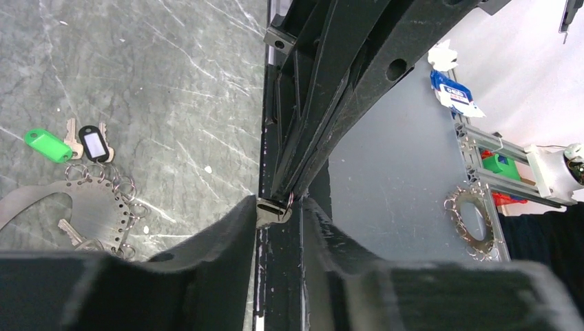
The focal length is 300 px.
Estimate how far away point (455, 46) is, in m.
1.173
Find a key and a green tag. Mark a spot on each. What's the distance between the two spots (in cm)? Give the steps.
Key: at (69, 141), depth ≈ 33.2 cm
Green tag: at (41, 141), depth ≈ 31.9 cm
Difference in the image plane ≈ 2.1 cm
Depth difference = 33.2 - 31.9 = 1.3 cm
Distance = √(difference in the image plane² + depth difference²) = √(2.1² + 1.3²) = 2.5 cm
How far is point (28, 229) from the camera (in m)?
0.289
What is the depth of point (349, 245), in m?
0.087
